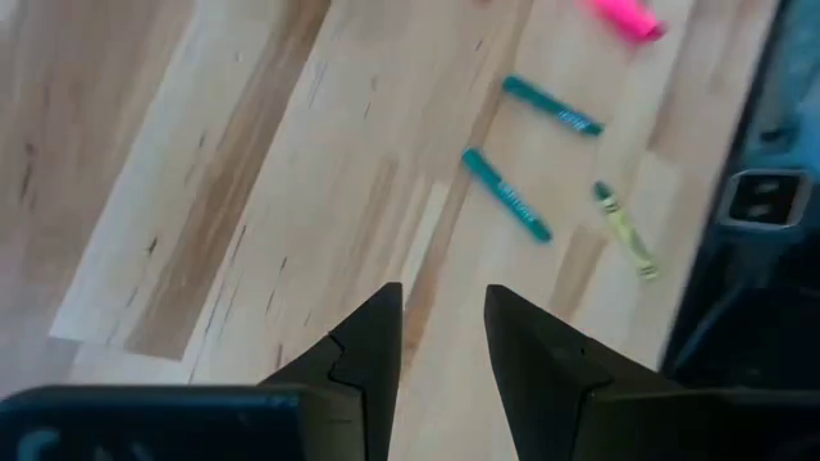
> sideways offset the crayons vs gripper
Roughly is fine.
right: 4 cm
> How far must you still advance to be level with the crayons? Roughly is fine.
13 cm
